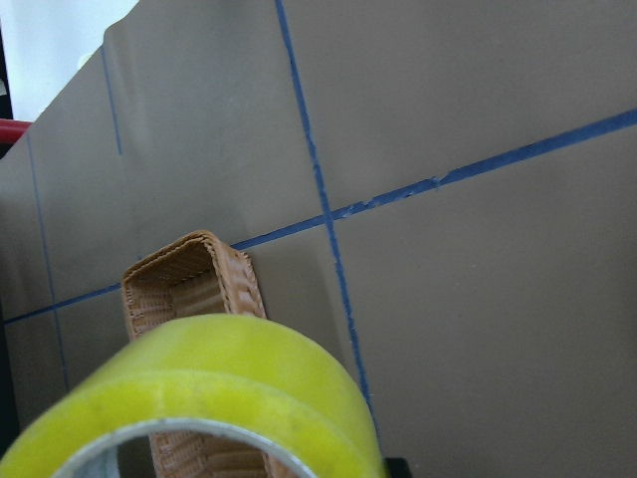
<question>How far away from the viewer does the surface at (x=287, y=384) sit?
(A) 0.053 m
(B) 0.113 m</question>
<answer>(B)</answer>
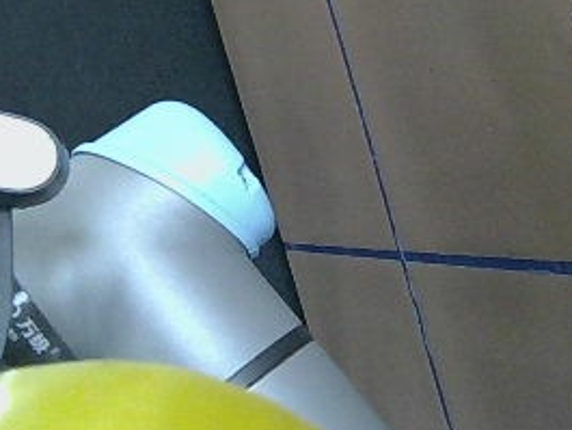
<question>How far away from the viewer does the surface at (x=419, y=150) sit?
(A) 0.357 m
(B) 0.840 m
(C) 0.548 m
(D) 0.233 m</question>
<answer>(B)</answer>
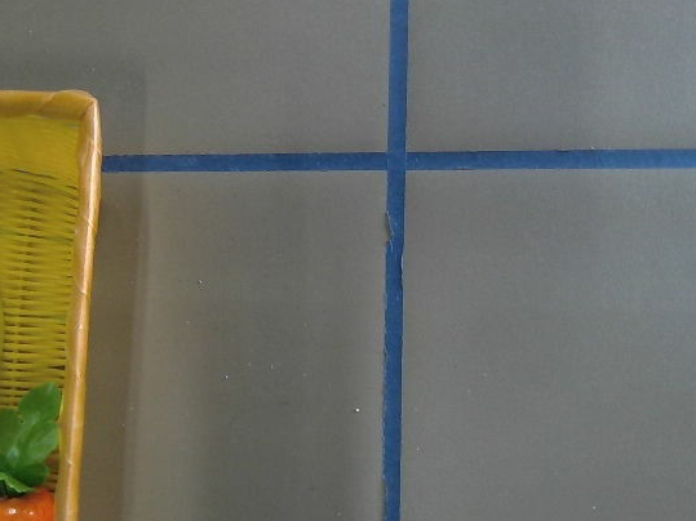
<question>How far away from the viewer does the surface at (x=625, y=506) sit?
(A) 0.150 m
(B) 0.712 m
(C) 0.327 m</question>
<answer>(C)</answer>
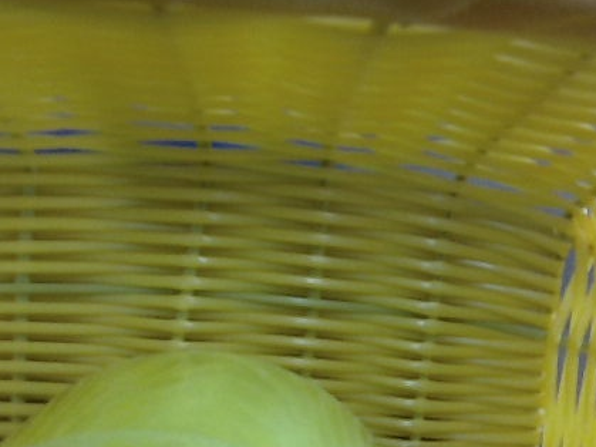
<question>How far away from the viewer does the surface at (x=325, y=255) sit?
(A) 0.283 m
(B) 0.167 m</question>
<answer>(B)</answer>
